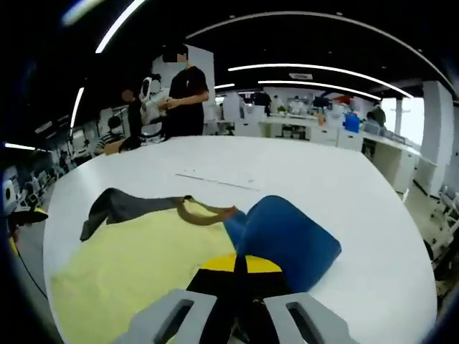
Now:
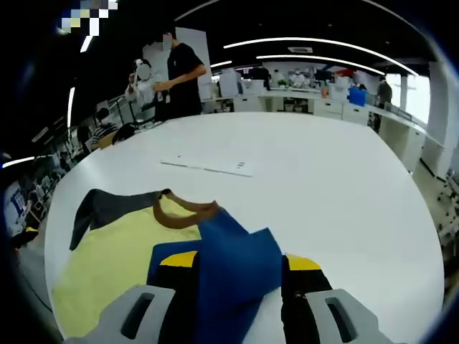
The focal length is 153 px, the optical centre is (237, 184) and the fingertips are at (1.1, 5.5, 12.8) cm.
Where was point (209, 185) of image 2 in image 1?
[225, 195]
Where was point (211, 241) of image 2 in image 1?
[237, 236]
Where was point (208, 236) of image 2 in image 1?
[233, 231]
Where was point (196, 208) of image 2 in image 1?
[217, 211]
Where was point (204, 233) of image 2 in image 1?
[229, 230]
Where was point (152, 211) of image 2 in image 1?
[176, 211]
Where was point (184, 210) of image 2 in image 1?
[207, 211]
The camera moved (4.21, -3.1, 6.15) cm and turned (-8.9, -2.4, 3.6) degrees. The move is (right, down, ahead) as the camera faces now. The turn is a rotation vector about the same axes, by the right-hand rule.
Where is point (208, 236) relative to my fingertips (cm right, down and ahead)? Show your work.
Same point in image 1: (233, 231)
Lens distortion: small
Corrected for the turn = (233, 231) rotated by (8.9, 2.4, -3.6) degrees = (242, 206)
Shift in x = 242 - 208 = 34 px
Pixels from centre = 242 - 237 = 5 px
Depth = (focal length × move right - pixels from centre × move ahead) / shift = (153 × 4.21 - 5 × 6.15) / 34 = (644.13 - 30.75) / 34 = 613.38 / 34 = 18.0 cm
Right of the camera ≈ -3.6 cm
Down from the camera ≈ 6.5 cm
Offset = (right, down, depth) - fingertips = (-3.6, 6.5, 18.0) - (1.1, 5.5, 12.8) = (-4.7, 1.0, 5.2) cm
Between the fingers? no
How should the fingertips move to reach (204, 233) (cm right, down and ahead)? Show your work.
Same point in image 1: (229, 230)
Lens distortion: small
Corrected for the turn = (229, 230) rotated by (8.9, 2.4, -3.6) degrees = (238, 205)
Shift in x = 238 - 204 = 34 px
Pixels from centre = 238 - 237 = 1 px
Depth = (focal length × move right - pixels from centre × move ahead) / shift = (153 × 4.21 - 1 × 6.15) / 34 = (644.13 - 6.15) / 34 = 637.98 / 34 = 18.8 cm
Right of the camera ≈ -4.2 cm
Down from the camera ≈ 6.5 cm
Offset = (right, down, depth) - fingertips = (-4.2, 6.5, 18.8) - (1.1, 5.5, 12.8) = (-5.3, 1.0, 6.0) cm
Between the fingers? no
